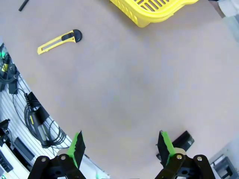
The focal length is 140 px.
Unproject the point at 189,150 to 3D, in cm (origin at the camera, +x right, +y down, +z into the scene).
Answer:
(22.3, 18.2, 36.1)

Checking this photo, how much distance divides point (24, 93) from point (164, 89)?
59.5cm

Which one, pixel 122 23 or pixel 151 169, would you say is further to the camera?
pixel 151 169

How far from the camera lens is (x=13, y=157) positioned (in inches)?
21.43

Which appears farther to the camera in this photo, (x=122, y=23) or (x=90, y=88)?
(x=90, y=88)

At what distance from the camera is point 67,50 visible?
1.099 feet

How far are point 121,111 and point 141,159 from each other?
0.168 meters

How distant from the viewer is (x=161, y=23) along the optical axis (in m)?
0.300

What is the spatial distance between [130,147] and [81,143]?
0.904 feet

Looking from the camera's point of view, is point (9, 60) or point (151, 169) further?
point (9, 60)

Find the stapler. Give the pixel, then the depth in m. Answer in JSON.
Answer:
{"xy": [184, 139], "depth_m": 0.329}

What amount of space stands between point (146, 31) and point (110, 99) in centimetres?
19.6

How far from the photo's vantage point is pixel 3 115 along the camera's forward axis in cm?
57.4

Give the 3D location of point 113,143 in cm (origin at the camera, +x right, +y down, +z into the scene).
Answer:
(-1.9, 14.7, 37.5)

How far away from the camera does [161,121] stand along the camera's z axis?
1.149 feet

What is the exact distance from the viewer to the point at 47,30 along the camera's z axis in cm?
32.8

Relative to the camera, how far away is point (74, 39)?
1.040 ft

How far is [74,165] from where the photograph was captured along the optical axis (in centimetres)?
8.5
